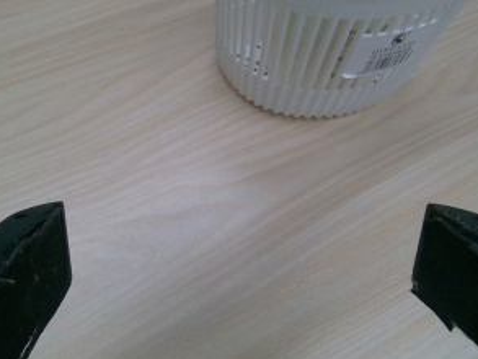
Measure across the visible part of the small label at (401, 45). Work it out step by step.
Real size ≈ 5.2 cm
Edges: (347, 59), (431, 38)
Size in the image = √((431 - 347)² + (59 - 38)²) = 87 px
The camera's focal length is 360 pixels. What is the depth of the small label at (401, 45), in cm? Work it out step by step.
Depth = focal length × real size / size in the image = 360 × 5.2 / 87 = 21.5 cm
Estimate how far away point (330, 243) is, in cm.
20.9
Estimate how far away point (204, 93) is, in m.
0.263
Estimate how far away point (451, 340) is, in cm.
18.5
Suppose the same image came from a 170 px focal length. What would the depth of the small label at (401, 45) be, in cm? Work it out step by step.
Depth = focal length × real size / size in the image = 170 × 5.2 / 87 = 10.2 cm
